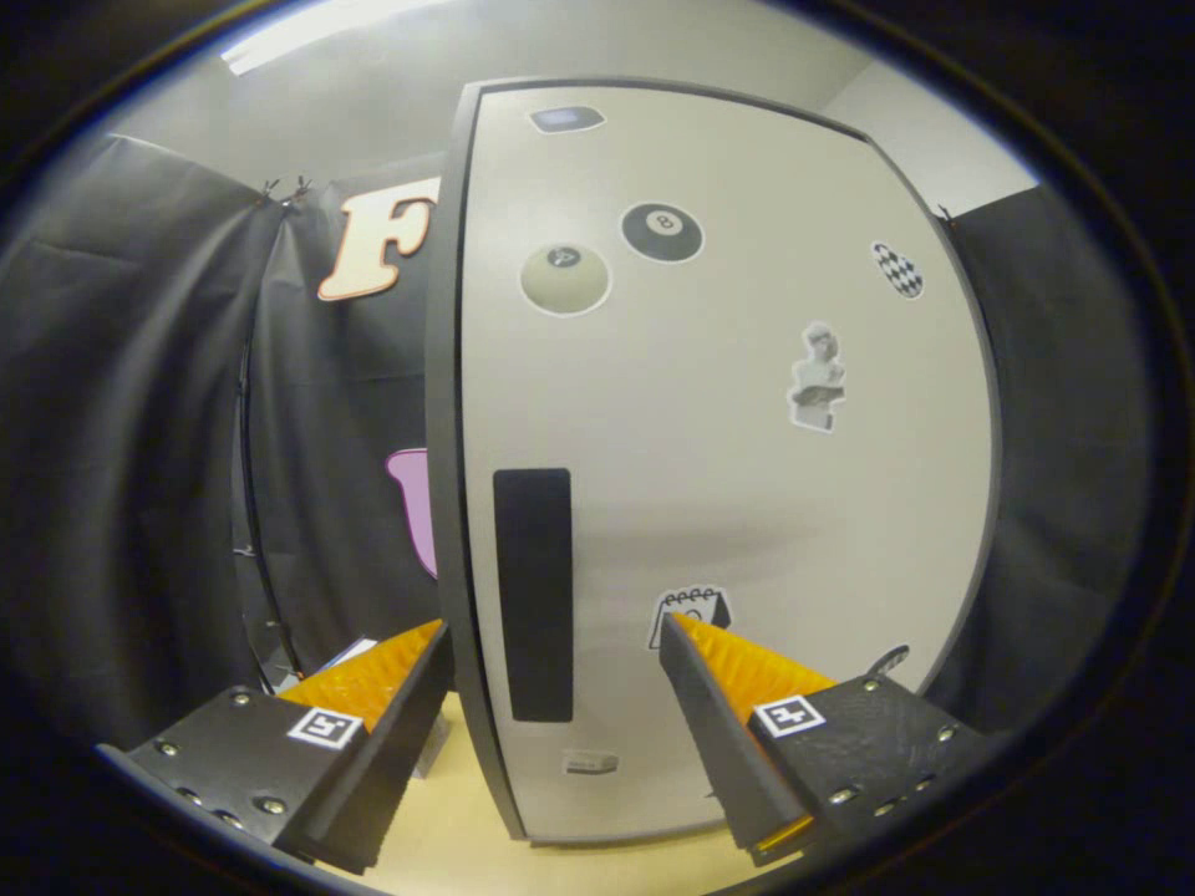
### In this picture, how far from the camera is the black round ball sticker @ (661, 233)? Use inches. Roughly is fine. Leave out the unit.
7

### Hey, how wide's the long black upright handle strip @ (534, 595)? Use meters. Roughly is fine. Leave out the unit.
0.04

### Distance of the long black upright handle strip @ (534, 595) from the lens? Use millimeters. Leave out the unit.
186

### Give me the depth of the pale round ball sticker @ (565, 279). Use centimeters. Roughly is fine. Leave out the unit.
18

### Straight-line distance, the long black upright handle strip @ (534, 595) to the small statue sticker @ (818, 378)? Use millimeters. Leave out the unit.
190

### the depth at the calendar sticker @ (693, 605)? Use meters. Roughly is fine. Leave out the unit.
0.18

